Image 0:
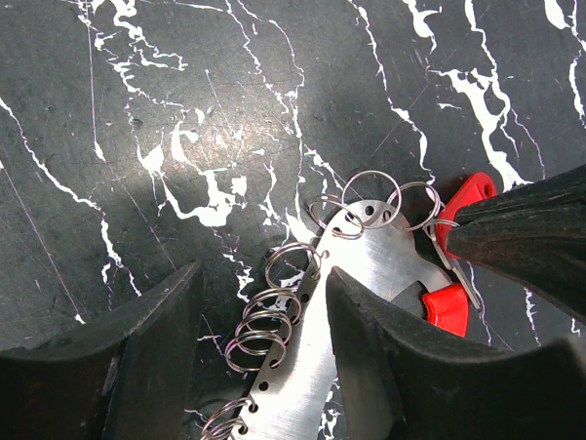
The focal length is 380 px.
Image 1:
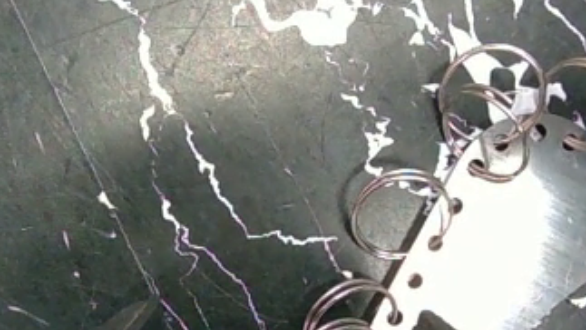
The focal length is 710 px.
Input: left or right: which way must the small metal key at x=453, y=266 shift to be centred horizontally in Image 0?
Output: Left
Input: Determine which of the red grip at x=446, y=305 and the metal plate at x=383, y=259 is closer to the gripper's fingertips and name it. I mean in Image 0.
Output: The metal plate
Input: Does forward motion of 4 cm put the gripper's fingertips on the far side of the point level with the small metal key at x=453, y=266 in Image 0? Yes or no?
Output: Yes
